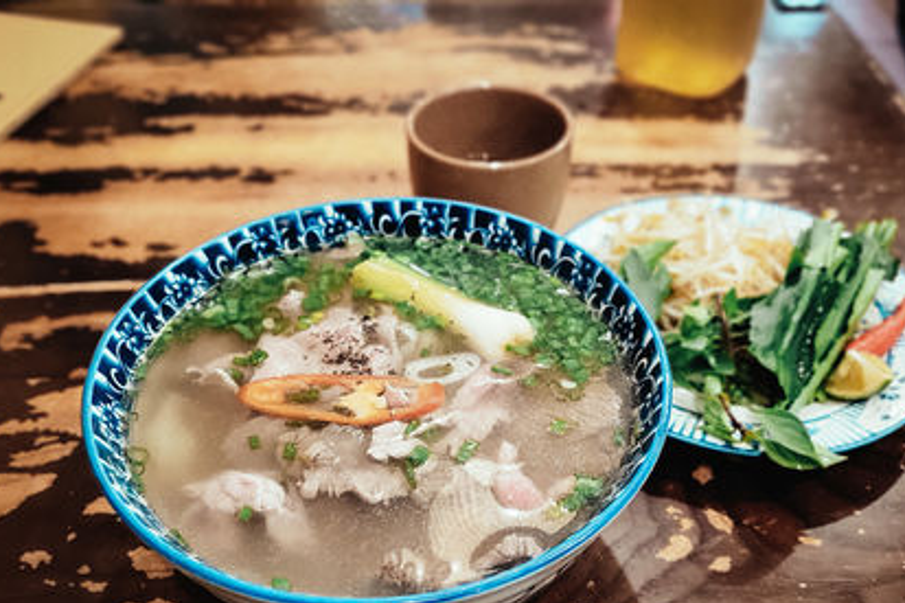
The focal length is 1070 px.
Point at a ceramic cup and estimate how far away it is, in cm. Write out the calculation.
Position in the image: (491, 150)
Endpoints: (406, 130), (568, 165)
Size in the image = sqrt((568 - 406)^2 + (165 - 130)^2) = 166 px
Physical size ≈ 8.1 cm
Depth = focal length * physical size / size in the image = 1070 * 8.1 / 166 = 52.2 cm
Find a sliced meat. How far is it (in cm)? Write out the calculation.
Position in the image: (478, 522)
Endpoints: (428, 531), (573, 514)
Size in the image = sqrt((573 - 428)^2 + (531 - 514)^2) = 146 px
Physical size ≈ 4.7 cm
Depth = focal length * physical size / size in the image = 1070 * 4.7 / 146 = 34.4 cm
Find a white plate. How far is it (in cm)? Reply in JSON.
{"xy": [827, 415], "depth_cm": 42.5}
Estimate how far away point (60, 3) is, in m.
0.728
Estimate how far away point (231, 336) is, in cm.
39.8
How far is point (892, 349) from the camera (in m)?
0.454
